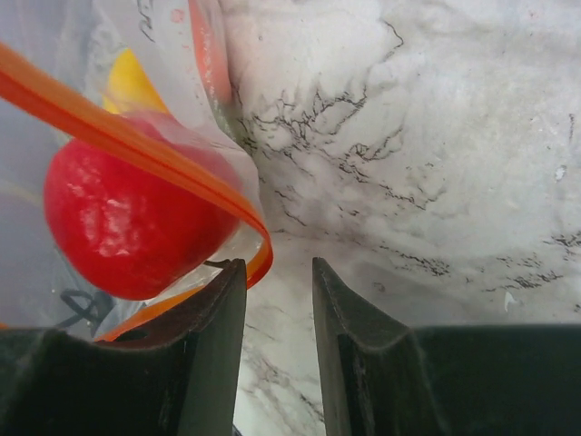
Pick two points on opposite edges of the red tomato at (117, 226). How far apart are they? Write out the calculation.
Real size ≈ 6.1 cm
Opposite edges: (44, 192), (197, 265)
Apparent size = √((197 - 44)² + (265 - 192)²) = 170 px
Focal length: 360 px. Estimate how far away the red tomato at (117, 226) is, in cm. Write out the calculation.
Distance = focal length · real size / apparent size = 360 · 6.1 / 170 = 12.9 cm
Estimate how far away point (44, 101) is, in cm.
7.8
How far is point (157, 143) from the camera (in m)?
0.102
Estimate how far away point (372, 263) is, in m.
0.162
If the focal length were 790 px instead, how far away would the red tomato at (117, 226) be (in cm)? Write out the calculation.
Distance = focal length · real size / apparent size = 790 · 6.1 / 170 = 28.3 cm
